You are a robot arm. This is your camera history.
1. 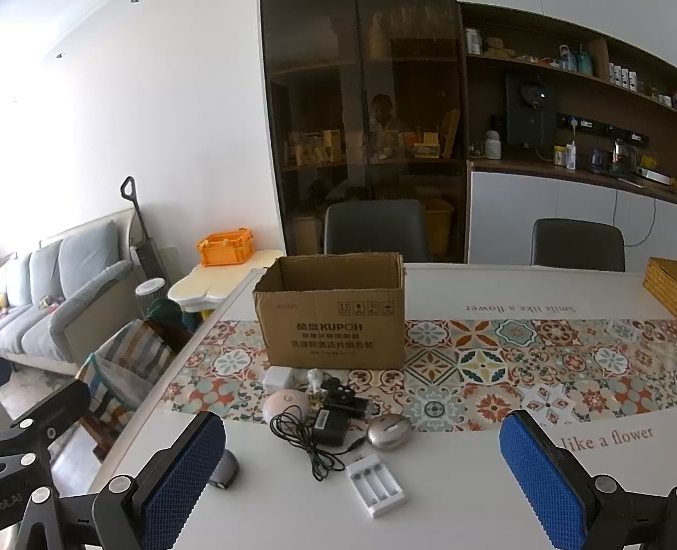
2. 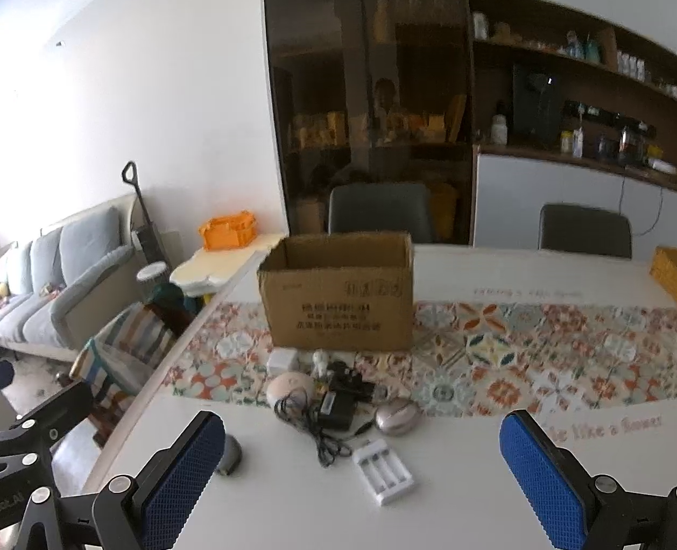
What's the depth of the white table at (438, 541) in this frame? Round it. Roughly 24 cm
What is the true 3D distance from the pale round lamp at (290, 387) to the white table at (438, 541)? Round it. Roughly 27 cm
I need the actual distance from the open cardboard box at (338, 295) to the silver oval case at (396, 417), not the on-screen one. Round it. Roughly 19 cm
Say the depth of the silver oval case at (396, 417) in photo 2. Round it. Roughly 37 cm
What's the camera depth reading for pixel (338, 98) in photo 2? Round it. Roughly 131 cm
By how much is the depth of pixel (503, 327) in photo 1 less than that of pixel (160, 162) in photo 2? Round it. 127 cm
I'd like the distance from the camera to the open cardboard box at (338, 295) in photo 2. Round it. Roughly 48 cm
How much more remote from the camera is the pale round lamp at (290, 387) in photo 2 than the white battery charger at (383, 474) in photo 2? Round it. Roughly 10 cm
